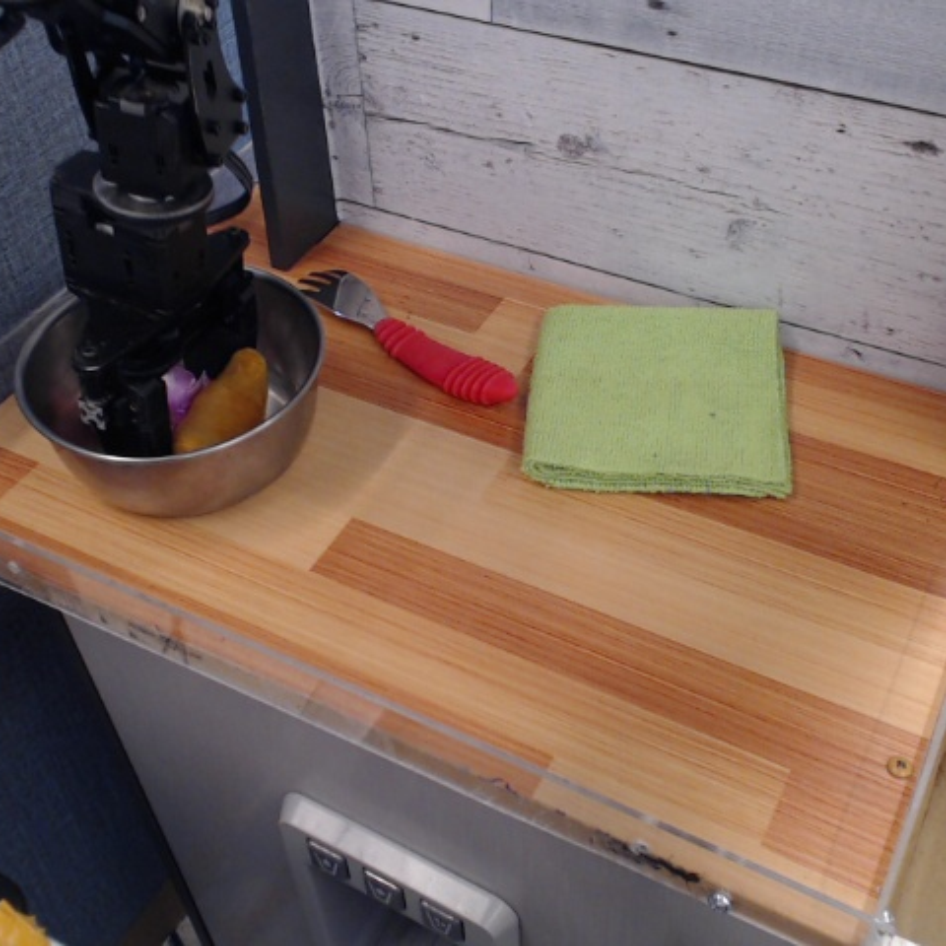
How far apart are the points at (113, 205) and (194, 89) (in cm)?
5.2
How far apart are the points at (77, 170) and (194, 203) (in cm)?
4.7
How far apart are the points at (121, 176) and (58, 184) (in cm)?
2.7
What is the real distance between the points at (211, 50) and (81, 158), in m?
0.07
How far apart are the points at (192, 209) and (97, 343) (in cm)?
5.8
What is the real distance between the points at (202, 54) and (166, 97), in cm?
2.1
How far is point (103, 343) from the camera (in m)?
0.42
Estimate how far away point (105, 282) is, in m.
0.43
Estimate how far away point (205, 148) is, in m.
0.40
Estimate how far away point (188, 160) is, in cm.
40.4
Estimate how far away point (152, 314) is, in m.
0.43
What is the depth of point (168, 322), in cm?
43.2
